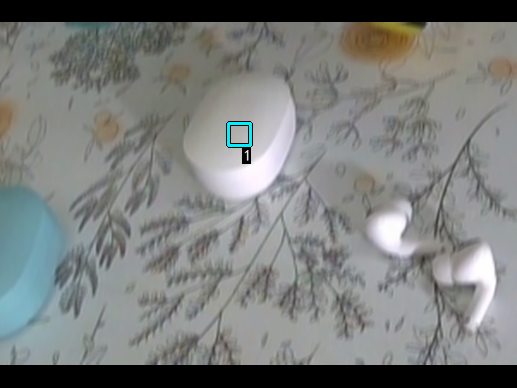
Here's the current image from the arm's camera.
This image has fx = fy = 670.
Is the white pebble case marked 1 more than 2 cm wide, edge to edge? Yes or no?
Yes.
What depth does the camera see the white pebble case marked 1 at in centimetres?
About 27.5 cm.
